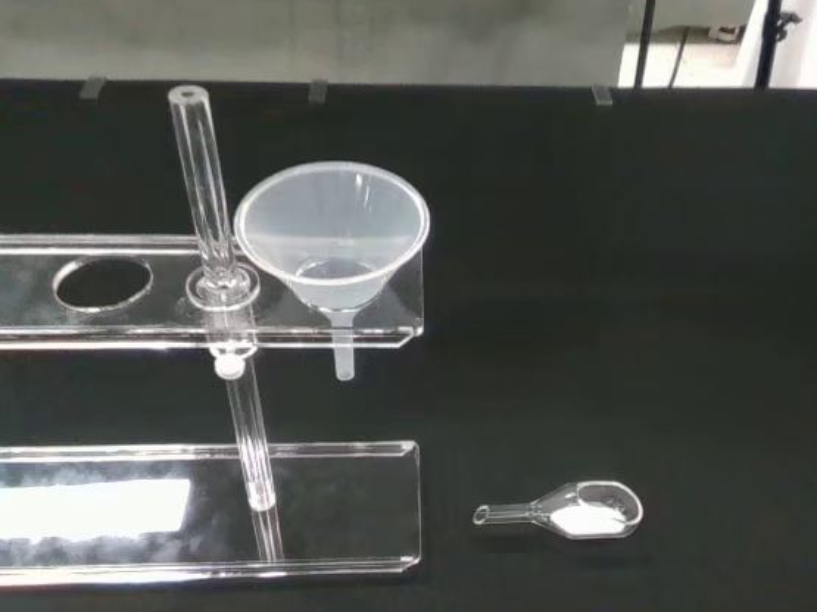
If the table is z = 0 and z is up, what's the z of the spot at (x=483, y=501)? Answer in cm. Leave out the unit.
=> 0.0
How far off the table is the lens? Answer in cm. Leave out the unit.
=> 47.2
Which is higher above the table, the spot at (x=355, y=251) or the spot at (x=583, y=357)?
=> spot at (x=355, y=251)
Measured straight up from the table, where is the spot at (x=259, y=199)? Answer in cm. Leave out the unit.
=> 22.2
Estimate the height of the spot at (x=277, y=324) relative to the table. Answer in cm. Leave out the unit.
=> 18.1
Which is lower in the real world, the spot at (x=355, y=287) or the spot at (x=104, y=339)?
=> spot at (x=104, y=339)
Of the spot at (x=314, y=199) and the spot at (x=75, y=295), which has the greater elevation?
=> spot at (x=314, y=199)
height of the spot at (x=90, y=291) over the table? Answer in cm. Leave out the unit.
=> 17.1
